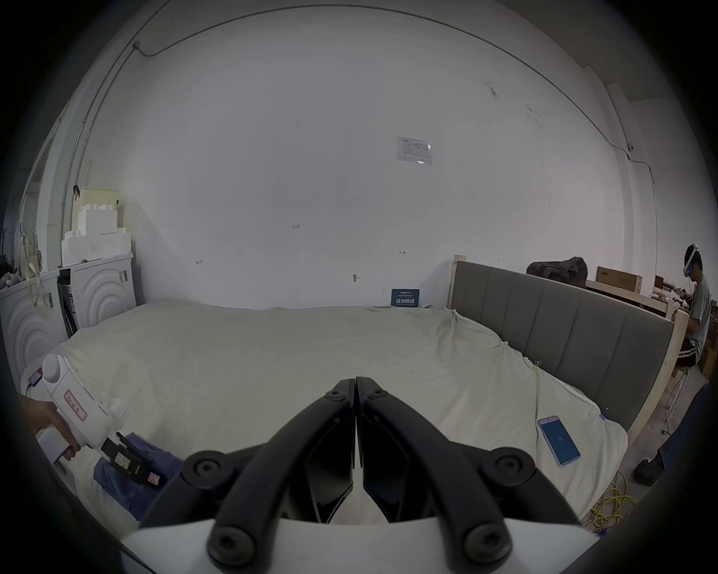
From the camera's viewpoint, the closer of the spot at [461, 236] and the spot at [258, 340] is the spot at [258, 340].
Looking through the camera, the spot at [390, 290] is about 123.9 centimeters away.
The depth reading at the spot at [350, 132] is 101.5 centimeters.
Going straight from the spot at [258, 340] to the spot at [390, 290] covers 78.3 centimeters.
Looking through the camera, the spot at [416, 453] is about 5.0 centimeters away.
